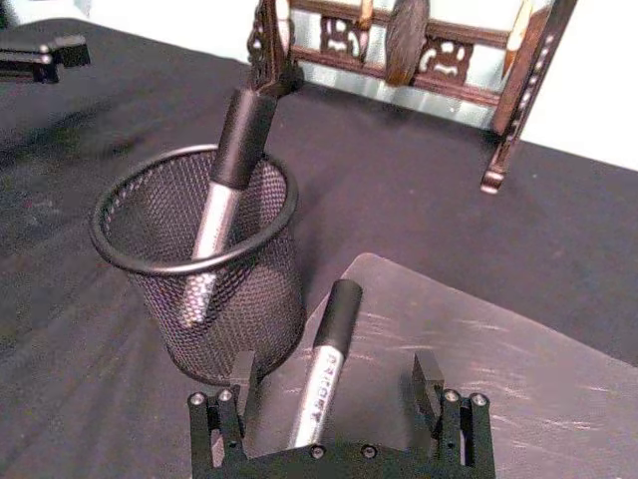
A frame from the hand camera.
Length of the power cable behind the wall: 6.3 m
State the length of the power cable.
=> The power cable is 6.3 m long.
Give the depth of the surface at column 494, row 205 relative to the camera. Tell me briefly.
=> The surface at column 494, row 205 sits about 30.9 centimetres away.
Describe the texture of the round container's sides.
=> Fine open mesh
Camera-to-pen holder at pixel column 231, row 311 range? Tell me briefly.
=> The depth is 16.8 centimetres.
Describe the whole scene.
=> A black mesh cup with a silver and black marker in it stands on a table covered in dark cloth. A similar marker lies on a dark, scratched mat between the gripper's jaws. Behind them is a carved wooden rack with brushes hanging from it.
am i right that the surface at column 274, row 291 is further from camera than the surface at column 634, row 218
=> No.
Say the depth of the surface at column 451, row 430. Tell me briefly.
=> Roughly 12.3 centimetres.
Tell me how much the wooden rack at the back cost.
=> Can't tell from the photo.
